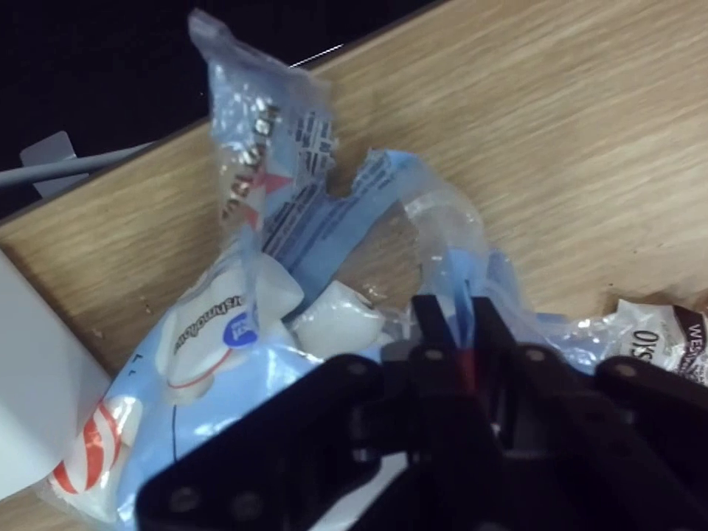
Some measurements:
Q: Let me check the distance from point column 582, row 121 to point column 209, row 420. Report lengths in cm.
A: 18.2 centimeters
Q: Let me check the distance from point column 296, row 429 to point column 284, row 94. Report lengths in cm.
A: 8.4 centimeters
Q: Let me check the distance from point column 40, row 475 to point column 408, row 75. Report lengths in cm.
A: 19.2 centimeters
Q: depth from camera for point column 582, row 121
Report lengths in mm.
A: 218 millimeters
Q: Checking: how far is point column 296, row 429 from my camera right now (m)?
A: 0.099 meters
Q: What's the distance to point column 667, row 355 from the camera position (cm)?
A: 25.6 centimeters
